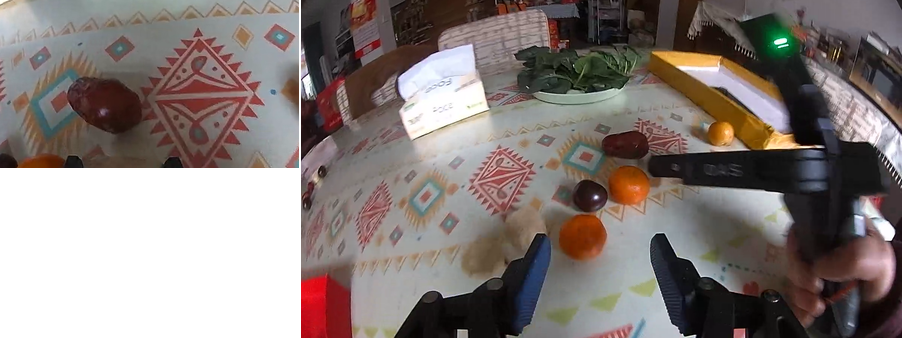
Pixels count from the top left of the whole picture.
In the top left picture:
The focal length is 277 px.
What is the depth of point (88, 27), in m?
0.228
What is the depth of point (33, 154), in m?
0.167
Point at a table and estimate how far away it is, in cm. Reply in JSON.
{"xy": [214, 16], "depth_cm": 18.9}
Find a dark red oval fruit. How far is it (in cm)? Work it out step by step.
Position in the image: (105, 106)
Opposite edges: (89, 124), (121, 82)
Apparent span = √((121 − 89)² + (124 − 82)²) = 53 px
Physical span ≈ 2.8 cm
Depth = focal length × physical span / apparent span = 277 × 2.8 / 53 = 14.6 cm
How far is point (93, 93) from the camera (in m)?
0.146
